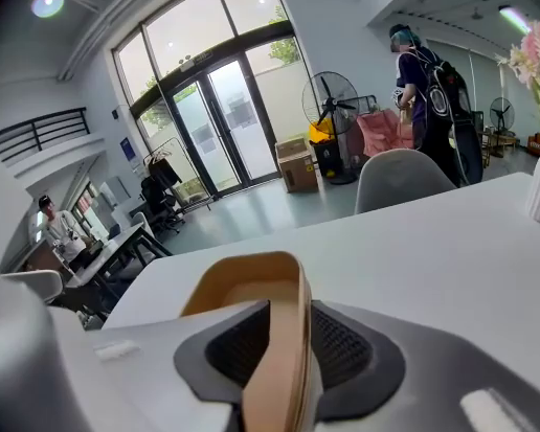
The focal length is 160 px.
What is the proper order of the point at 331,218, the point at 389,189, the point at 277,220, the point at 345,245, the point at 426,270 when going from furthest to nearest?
the point at 277,220
the point at 331,218
the point at 389,189
the point at 345,245
the point at 426,270

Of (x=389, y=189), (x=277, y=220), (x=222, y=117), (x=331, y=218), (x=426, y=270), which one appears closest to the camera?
(x=426, y=270)

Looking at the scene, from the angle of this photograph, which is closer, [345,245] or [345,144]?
[345,245]

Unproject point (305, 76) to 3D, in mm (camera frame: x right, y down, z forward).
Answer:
(527, -2384, 2159)

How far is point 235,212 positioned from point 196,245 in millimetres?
778

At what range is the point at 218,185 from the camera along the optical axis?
337.0 cm

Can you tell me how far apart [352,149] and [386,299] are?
8.211ft

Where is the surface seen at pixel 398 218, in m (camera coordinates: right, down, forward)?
(0.206, 0.002, 0.207)

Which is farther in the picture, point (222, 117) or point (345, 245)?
point (222, 117)

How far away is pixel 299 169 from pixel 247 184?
1.415 metres

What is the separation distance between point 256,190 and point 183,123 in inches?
78.38

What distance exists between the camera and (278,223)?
185.3cm

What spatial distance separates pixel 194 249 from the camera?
6.793ft

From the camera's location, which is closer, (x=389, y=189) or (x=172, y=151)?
(x=389, y=189)

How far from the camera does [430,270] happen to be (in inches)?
4.80

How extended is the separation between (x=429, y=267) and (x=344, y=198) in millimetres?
1826

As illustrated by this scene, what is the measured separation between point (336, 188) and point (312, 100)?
1.682 meters

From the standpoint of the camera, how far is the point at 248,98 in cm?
244.9

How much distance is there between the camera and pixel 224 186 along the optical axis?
337.1 cm

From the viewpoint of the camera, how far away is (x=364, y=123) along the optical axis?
66.41 inches

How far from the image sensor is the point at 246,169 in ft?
10.276

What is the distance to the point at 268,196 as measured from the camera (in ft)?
8.537

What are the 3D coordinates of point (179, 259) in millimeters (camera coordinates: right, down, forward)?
(-223, 105, 358)
